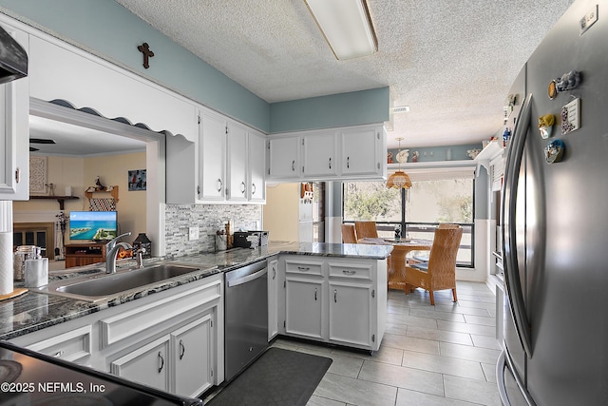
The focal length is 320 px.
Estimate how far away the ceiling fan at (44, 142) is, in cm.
401.6
